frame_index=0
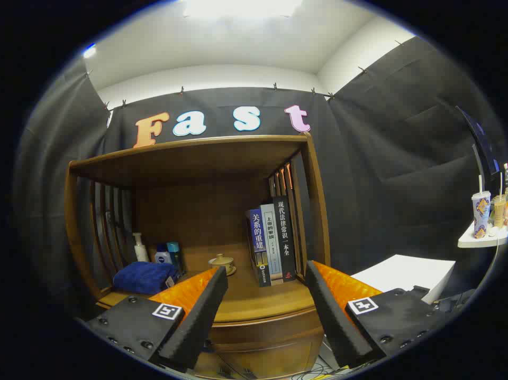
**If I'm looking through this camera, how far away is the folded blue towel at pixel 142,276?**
About 34.6 centimetres from the camera.

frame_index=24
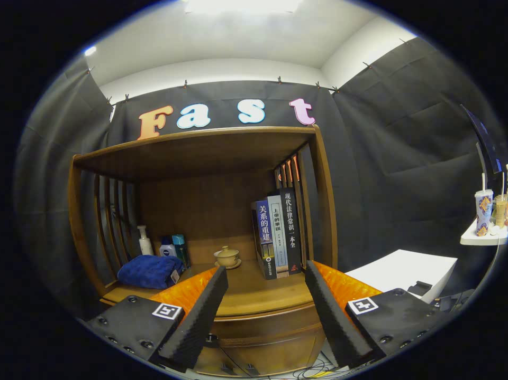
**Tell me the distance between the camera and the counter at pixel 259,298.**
Roughly 30.8 centimetres from the viewpoint.

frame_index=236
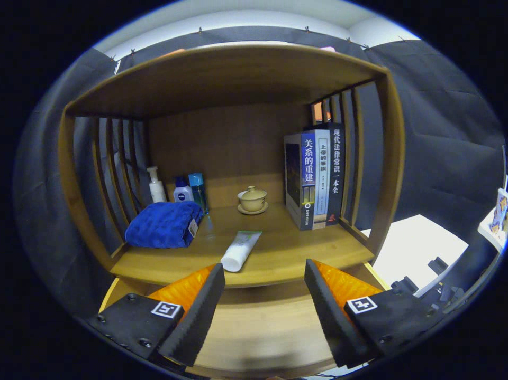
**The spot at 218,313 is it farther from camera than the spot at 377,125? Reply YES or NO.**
NO.

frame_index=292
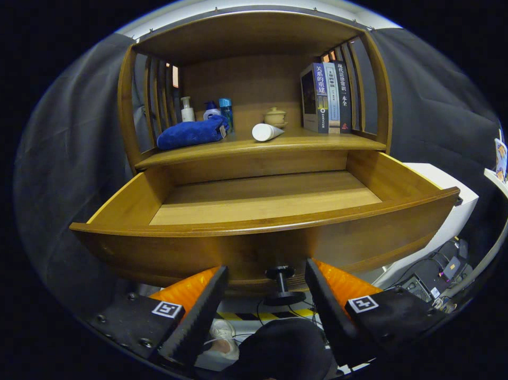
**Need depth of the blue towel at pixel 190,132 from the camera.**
38.4 centimetres, roughly.

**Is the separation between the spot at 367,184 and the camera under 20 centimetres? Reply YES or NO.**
NO.

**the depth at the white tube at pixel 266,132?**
The white tube at pixel 266,132 sits about 30.8 centimetres away.

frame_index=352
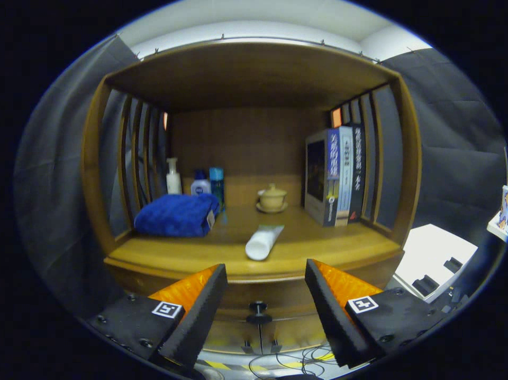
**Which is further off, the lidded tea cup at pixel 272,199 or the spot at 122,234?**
It would be the lidded tea cup at pixel 272,199.

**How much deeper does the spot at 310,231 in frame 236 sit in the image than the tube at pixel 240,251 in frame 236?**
Roughly 9.4 centimetres.

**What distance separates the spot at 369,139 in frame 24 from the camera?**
97.5 centimetres from the camera.

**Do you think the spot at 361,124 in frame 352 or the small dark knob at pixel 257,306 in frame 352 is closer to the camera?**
The small dark knob at pixel 257,306 in frame 352, it seems.

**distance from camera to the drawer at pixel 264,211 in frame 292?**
Estimated at 31.5 centimetres.

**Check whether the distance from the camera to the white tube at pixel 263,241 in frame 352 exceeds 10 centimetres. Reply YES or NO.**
YES.

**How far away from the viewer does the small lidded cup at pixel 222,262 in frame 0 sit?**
I'd estimate 49.6 centimetres.

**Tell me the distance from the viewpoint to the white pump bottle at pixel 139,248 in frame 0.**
Roughly 49.2 centimetres from the viewpoint.

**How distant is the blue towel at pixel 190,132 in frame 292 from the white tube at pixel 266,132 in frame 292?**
My estimate is 19.7 centimetres.

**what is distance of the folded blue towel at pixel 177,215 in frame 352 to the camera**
About 32.4 centimetres.

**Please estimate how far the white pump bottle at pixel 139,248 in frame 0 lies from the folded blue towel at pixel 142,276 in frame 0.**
Roughly 18.2 centimetres.

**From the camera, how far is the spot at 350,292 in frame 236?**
It's roughly 7.6 centimetres from the lens.

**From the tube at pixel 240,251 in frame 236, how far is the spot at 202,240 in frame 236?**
roughly 15.0 centimetres

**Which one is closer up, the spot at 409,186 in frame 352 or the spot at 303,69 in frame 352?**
The spot at 409,186 in frame 352 is the nearer one.

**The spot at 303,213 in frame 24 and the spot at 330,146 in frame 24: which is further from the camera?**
The spot at 330,146 in frame 24, by depth.

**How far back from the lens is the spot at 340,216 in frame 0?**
I'd estimate 100.0 centimetres.

